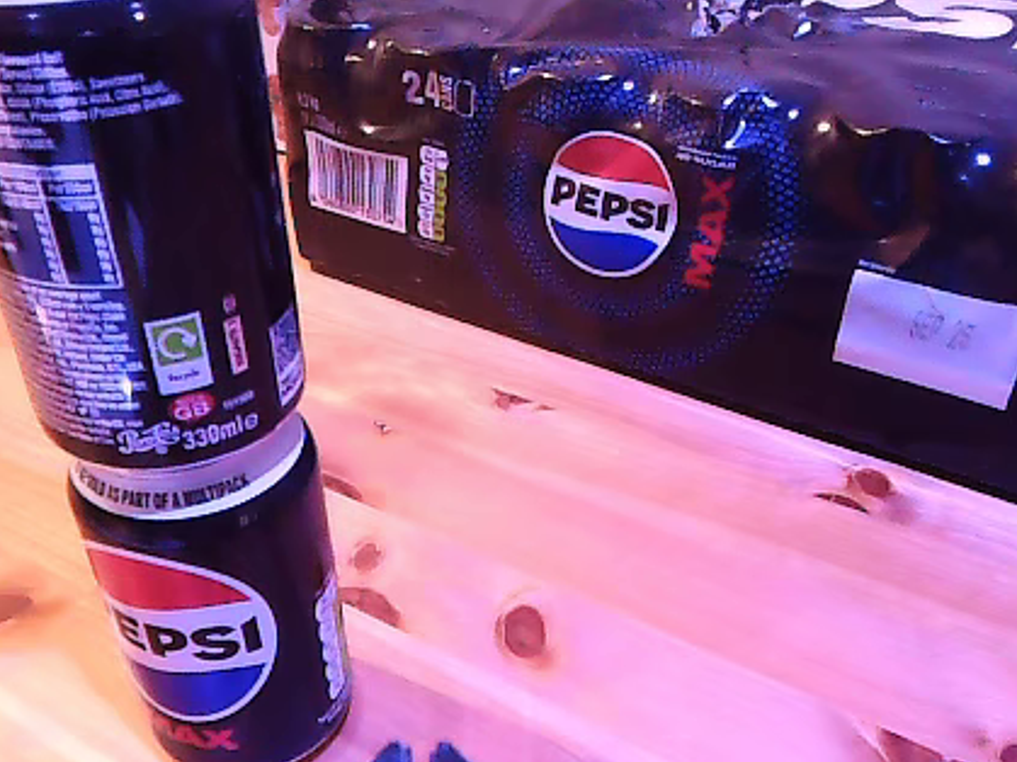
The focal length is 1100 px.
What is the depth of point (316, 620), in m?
0.304
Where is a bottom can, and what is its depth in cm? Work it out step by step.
Location: (222, 588)
Endpoints: (115, 630), (336, 582)
Size in the image = √((336 - 115)² + (630 - 582)²) = 226 px
Real size ≈ 6.1 cm
Distance from the camera = focal length · real size / size in the image = 1100 · 6.1 / 226 = 29.7 cm
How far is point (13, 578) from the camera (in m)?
0.404
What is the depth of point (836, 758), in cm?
32.1
